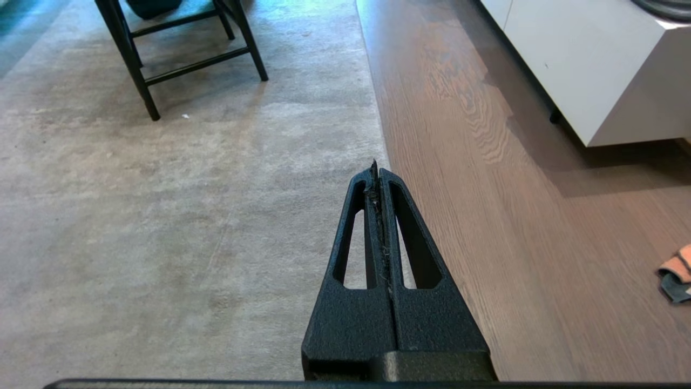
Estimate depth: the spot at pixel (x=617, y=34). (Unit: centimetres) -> 72.5 centimetres
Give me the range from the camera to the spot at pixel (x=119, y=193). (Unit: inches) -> 39.3 inches
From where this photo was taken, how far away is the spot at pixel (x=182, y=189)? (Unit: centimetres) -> 99.4 centimetres
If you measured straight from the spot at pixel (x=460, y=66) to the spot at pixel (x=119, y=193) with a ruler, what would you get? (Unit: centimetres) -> 121.4 centimetres
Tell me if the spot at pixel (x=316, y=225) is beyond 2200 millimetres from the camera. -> no
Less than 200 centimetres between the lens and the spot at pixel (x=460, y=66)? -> yes
